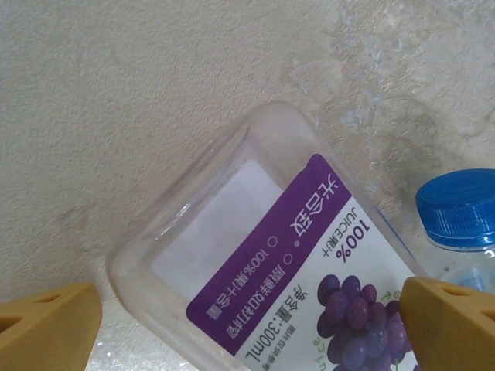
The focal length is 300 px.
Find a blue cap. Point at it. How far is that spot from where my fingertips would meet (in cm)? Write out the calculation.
Where the fingertips would meet: pixel (246, 293), depth ~ 9.4 cm
Blue cap: pixel (456, 202), depth ~ 10.9 cm
Forward = object depth - fingertip depth = 10.9 - 9.4 = 1.5 cm
Right of the fingertips ~ 7.7 cm
Down from the fingertips ~ -2.7 cm
Straight-line distance = sqrt(forward**2 + right**2 + down**2) = sqrt(1.5**2 + 7.7**2 + (-2.7)**2) = 8.3 cm
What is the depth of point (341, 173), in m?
0.127
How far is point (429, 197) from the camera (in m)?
0.119
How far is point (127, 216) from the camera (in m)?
0.101
